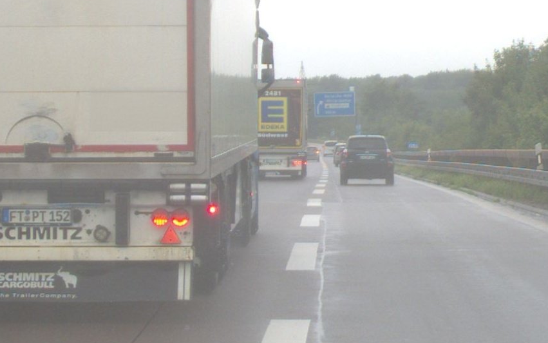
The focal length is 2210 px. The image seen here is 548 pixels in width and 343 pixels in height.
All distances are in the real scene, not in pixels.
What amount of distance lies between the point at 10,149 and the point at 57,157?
0.33 meters

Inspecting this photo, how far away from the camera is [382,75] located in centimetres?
1546

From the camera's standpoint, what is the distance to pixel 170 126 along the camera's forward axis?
1538cm

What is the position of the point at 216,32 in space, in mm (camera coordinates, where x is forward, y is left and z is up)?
(15329, 396, 957)

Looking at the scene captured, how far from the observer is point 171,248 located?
15372 millimetres

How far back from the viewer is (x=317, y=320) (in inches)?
607

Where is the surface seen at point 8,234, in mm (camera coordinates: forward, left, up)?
(15451, 1858, -434)

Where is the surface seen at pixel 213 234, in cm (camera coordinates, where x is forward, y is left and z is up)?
(1779, 49, -50)

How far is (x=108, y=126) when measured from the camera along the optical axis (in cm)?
1540

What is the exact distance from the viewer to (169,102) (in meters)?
15.4

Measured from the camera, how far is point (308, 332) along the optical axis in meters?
16.1

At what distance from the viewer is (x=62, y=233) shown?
15432 mm

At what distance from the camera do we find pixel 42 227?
1546cm
